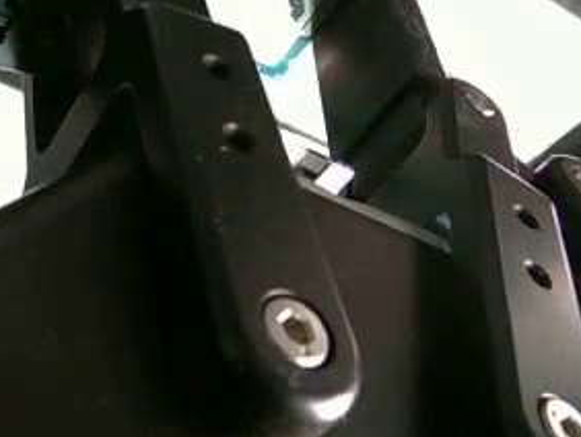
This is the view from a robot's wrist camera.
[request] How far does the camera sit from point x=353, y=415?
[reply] roughly 78 mm
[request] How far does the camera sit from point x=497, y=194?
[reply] roughly 107 mm
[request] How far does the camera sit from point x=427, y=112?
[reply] roughly 131 mm
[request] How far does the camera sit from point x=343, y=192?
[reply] roughly 139 mm
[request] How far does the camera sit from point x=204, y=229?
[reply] roughly 74 mm
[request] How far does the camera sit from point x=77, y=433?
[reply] roughly 62 mm
